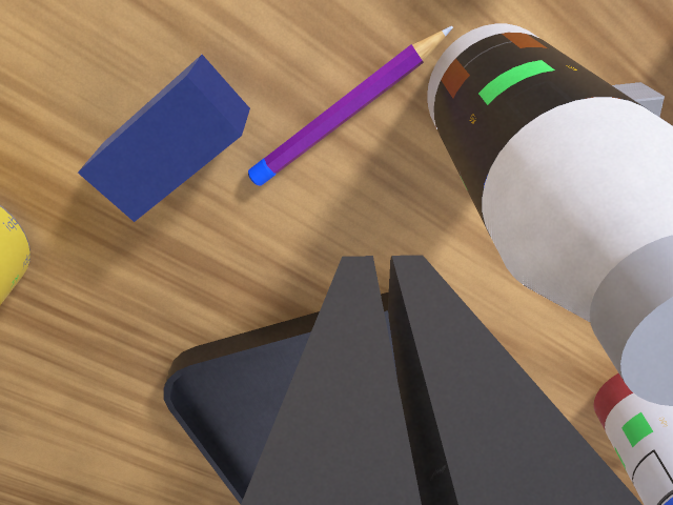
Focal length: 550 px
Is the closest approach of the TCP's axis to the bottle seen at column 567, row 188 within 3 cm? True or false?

False

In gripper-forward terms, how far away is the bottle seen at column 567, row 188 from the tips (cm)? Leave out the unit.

1.7

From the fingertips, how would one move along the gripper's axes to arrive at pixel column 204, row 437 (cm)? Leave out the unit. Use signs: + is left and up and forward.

[8.0, -18.9, 12.7]

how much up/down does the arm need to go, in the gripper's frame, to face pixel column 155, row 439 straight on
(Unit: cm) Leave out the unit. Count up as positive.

-20.0

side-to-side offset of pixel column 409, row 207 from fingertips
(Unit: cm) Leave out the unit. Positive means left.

-2.7

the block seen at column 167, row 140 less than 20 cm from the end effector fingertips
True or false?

True

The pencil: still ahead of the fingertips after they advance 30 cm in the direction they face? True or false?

False

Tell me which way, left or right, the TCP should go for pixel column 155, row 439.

left

